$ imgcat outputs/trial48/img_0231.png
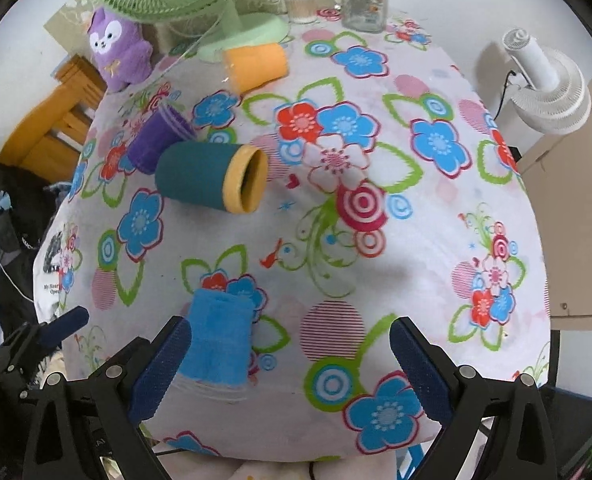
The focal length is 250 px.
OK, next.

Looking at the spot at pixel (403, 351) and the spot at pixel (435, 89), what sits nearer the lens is the spot at pixel (403, 351).
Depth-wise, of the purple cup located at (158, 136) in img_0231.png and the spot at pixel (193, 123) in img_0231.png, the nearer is the purple cup located at (158, 136) in img_0231.png.
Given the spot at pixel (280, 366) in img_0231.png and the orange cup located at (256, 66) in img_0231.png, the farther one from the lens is the orange cup located at (256, 66) in img_0231.png.
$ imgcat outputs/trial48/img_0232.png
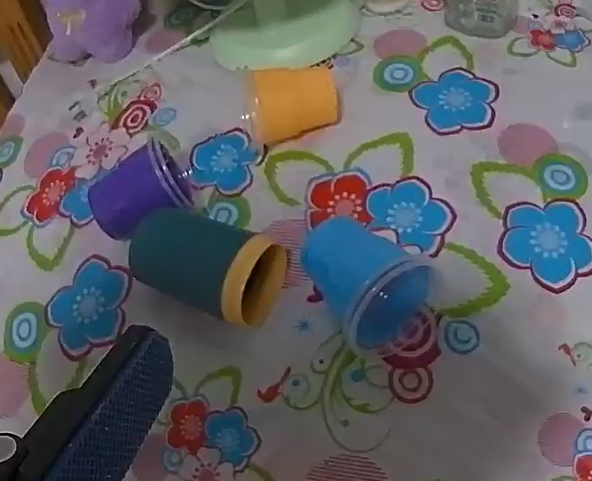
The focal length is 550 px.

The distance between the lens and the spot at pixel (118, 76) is 0.618 m.
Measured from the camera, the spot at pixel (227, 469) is 0.345 m away.
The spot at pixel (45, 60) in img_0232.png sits 0.683 m from the camera.
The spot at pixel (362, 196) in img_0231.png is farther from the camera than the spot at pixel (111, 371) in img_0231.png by 0.176 m.
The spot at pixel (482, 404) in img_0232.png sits 0.333 m from the camera.
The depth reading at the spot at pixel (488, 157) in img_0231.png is 0.228 m.
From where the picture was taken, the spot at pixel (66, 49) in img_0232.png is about 0.635 m away.
